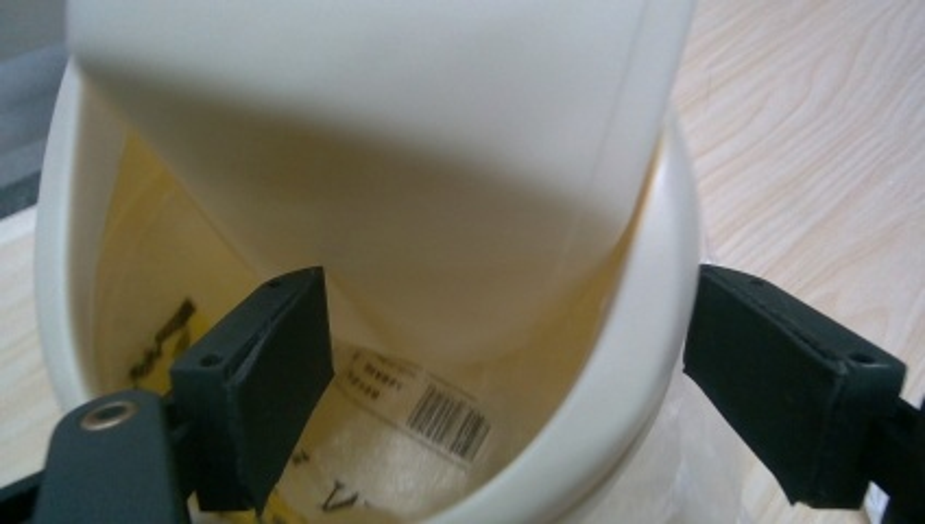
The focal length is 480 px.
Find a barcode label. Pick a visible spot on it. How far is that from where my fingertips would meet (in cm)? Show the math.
Where the fingertips would meet: at (503, 293), depth ≈ 11.4 cm
Barcode label: at (448, 420), depth ≈ 21.3 cm
Forward = object depth - fingertip depth = 21.3 - 11.4 = 9.9 cm
Right of the fingertips ≈ -1.6 cm
Down from the fingertips ≈ 6.4 cm
Straight-line distance = sqrt(forward^2 + right^2 + down^2) = sqrt(9.9^2 + (-1.6)^2 + 6.4^2) = 11.9 cm
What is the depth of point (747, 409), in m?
0.08
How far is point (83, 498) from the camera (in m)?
0.05
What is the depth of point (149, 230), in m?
0.11
